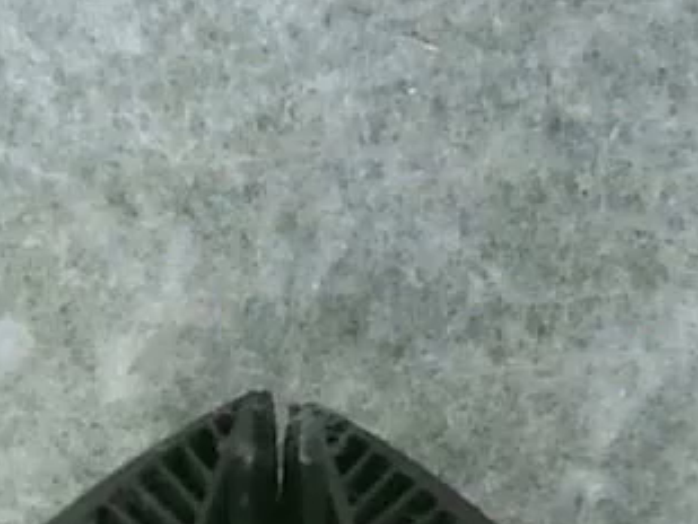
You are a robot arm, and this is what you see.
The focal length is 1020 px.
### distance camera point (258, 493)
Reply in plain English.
Looking through the camera, point (258, 493) is about 11.7 cm away.

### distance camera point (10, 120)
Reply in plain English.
Looking through the camera, point (10, 120) is about 13.9 cm away.

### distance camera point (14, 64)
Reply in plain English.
Looking through the camera, point (14, 64) is about 14.0 cm away.

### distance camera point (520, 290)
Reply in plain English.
Looking through the camera, point (520, 290) is about 14.0 cm away.

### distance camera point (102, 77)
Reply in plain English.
Looking through the camera, point (102, 77) is about 14.0 cm away.

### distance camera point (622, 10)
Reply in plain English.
Looking through the camera, point (622, 10) is about 14.5 cm away.

